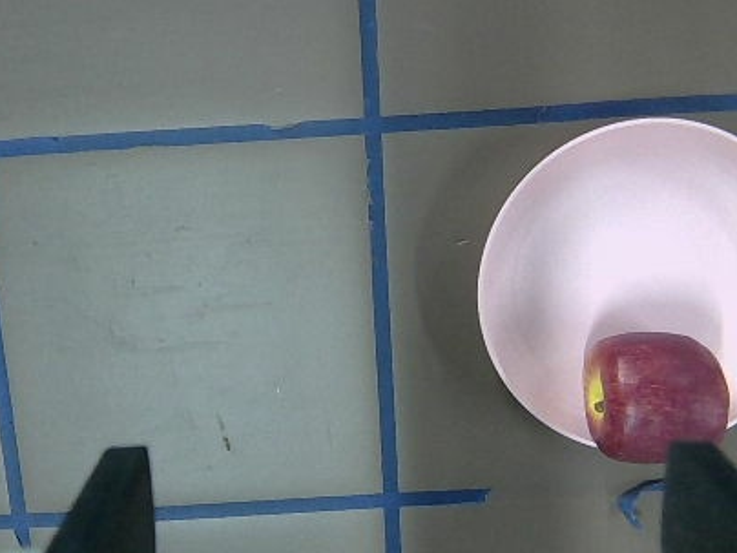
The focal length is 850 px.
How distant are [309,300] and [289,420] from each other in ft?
0.255

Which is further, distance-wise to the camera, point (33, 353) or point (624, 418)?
point (33, 353)

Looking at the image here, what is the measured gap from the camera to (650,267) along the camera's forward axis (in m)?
0.514

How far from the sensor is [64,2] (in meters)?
0.478

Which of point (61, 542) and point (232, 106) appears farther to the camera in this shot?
point (232, 106)

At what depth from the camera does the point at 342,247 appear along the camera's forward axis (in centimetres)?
51.0

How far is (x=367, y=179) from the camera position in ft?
1.648

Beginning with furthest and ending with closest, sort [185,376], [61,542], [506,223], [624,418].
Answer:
[185,376] → [506,223] → [624,418] → [61,542]

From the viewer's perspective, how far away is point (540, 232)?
1.652 feet

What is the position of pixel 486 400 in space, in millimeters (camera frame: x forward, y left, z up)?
(531, -72, -77)

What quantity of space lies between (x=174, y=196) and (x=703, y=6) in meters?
0.324

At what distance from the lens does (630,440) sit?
1.509 ft

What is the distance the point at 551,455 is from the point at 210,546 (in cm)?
22.4

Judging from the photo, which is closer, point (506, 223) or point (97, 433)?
point (506, 223)

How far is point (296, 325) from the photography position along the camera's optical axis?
519mm

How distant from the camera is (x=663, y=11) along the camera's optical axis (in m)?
0.489

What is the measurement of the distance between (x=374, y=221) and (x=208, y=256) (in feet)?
0.333

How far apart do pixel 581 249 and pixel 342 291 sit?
0.144 meters

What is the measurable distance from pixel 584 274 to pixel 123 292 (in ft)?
0.908

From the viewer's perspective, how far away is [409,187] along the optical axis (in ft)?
1.654

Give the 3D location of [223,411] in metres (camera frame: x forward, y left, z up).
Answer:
(0.528, 0.090, -0.084)

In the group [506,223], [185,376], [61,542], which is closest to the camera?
[61,542]

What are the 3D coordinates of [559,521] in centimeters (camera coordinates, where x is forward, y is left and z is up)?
(54.8, -12.1, -15.5)
